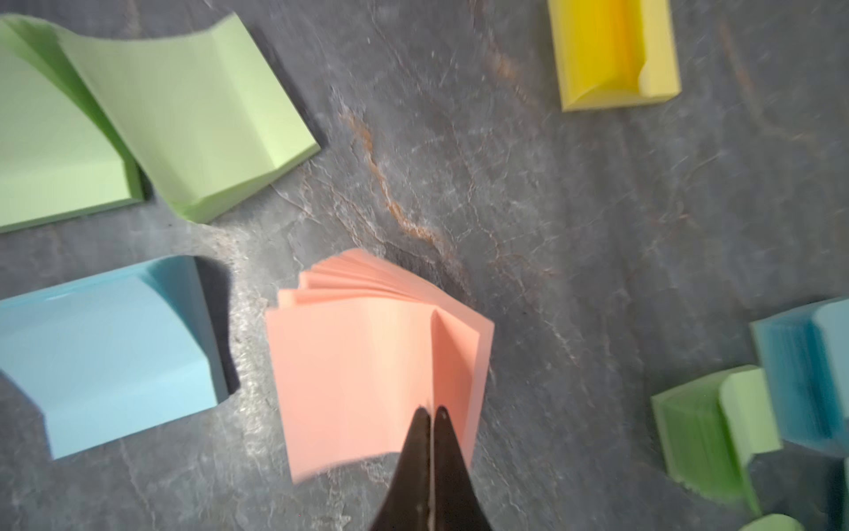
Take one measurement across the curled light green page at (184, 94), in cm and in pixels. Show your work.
True span ≈ 7.8 cm
Opposite edges: (121, 137), (256, 47)
Span in the image = √((256 - 121)² + (137 - 47)²) = 162 px
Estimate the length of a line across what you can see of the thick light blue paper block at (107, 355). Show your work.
True span ≈ 7.9 cm
Opposite edges: (87, 278), (129, 434)
Span in the image = √((129 - 87)² + (434 - 278)²) = 162 px
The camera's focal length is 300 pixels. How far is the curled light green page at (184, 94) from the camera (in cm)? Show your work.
Distance = focal length · true span / span in the image = 300 · 7.8 / 162 = 14.4 cm
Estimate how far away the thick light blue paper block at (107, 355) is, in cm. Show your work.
Distance = focal length · true span / span in the image = 300 · 7.9 / 162 = 14.6 cm
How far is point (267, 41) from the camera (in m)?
0.17
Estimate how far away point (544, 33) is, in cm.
19.4
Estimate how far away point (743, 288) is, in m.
0.21
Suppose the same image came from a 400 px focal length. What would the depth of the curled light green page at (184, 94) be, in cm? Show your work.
Distance = focal length · true span / span in the image = 400 · 7.8 / 162 = 19.3 cm
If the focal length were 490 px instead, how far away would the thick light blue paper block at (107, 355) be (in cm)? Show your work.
Distance = focal length · true span / span in the image = 490 · 7.9 / 162 = 23.9 cm
